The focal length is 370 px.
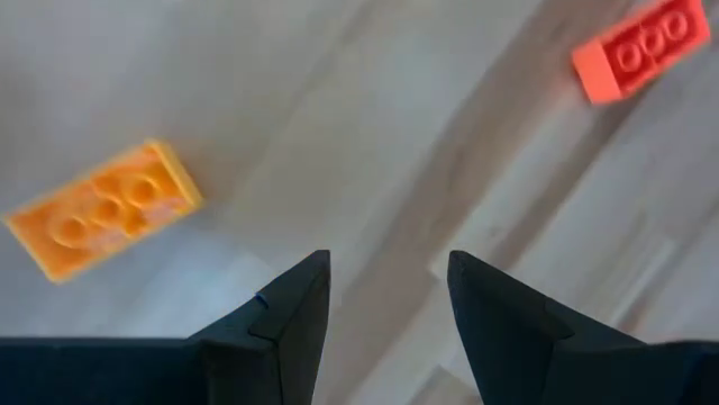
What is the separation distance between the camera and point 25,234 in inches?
5.59

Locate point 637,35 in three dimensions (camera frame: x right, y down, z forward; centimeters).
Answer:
(14.4, -8.9, 18.9)

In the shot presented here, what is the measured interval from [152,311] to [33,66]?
119 millimetres

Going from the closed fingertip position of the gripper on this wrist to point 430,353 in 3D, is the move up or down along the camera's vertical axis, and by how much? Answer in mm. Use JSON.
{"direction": "down", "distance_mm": 67}

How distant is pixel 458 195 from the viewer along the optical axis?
20.1cm

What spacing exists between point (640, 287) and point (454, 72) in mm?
188

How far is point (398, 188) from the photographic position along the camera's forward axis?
0.634ft

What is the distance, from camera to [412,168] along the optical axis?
19.3 centimetres

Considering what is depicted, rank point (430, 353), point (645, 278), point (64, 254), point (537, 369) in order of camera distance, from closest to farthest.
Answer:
point (537, 369) < point (64, 254) < point (430, 353) < point (645, 278)

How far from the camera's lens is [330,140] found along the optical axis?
0.183 metres

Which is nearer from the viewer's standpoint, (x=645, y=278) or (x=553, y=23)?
(x=553, y=23)

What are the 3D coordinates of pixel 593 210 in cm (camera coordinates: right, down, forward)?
(14.1, 0.3, 22.0)

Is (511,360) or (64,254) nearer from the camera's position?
(511,360)

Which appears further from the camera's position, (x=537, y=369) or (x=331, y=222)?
(x=331, y=222)

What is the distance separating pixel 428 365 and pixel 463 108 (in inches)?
5.78

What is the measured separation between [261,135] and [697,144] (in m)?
0.267

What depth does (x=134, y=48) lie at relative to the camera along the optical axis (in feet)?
0.525

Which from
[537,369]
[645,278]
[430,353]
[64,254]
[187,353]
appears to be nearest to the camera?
[187,353]

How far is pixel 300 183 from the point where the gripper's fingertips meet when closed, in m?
0.089

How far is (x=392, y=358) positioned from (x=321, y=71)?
0.523 feet

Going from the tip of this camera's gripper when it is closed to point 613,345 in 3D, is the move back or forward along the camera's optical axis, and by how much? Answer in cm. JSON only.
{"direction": "back", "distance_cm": 5.2}

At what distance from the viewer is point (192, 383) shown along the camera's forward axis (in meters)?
0.036

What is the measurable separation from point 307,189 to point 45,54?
0.125 metres

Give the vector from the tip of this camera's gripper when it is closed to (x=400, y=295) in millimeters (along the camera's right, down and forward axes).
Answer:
(11, 31, 93)

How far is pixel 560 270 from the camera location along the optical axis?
0.221 meters

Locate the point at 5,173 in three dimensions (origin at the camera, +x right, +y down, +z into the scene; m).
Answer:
(-0.156, -0.014, 0.157)

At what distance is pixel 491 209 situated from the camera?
20.6 cm
